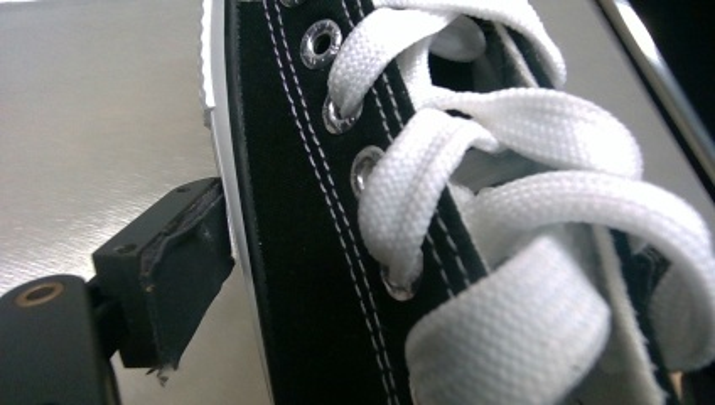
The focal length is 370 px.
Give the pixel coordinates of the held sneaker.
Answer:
(304, 279)

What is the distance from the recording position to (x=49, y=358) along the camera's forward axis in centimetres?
5.4

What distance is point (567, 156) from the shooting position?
61 millimetres

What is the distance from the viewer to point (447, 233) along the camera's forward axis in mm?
60

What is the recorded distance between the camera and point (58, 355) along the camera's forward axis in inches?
2.14

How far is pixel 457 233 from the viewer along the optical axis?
6.0 cm

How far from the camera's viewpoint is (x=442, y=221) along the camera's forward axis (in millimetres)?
61

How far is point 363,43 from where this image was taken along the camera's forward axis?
0.228ft
